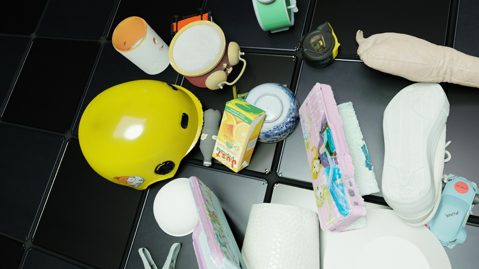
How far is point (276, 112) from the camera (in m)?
0.597
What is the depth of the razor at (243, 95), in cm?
66.4
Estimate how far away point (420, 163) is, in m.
0.475
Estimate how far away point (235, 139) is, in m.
0.588
